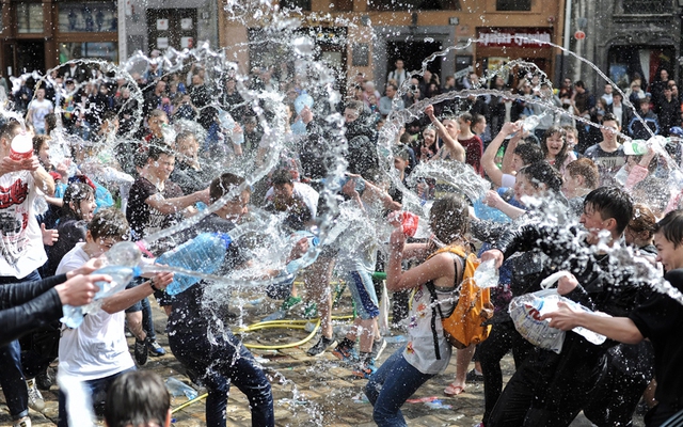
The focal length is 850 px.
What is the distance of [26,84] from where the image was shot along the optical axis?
22.6 meters

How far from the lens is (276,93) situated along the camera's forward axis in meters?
13.3

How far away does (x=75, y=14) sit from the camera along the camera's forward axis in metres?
26.0

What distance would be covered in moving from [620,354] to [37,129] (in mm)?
13073

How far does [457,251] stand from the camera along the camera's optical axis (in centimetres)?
480

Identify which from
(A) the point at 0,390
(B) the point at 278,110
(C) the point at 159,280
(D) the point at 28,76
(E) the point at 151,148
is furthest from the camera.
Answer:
(D) the point at 28,76

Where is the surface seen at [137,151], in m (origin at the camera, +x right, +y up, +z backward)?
(-2.32, 0.71, -9.63)

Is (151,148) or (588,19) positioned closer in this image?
(151,148)

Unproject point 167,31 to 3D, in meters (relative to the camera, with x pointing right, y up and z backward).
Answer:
(-5.11, 5.32, -24.78)

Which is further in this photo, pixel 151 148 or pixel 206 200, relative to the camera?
pixel 151 148

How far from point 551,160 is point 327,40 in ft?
59.8

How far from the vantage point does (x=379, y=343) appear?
7367 millimetres

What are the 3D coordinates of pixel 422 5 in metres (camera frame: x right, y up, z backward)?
(2.37, 6.12, -24.95)

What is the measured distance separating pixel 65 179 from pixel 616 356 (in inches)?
189

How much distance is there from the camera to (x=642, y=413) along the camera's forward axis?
6133 millimetres

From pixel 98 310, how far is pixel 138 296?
0.24 meters

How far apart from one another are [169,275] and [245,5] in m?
22.0

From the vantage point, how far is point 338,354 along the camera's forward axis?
700cm

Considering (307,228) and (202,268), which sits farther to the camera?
(307,228)

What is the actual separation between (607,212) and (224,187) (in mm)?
2317

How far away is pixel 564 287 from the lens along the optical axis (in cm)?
396

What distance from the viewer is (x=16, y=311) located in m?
3.13

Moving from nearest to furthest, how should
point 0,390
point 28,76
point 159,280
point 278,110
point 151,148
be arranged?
point 159,280
point 0,390
point 151,148
point 278,110
point 28,76
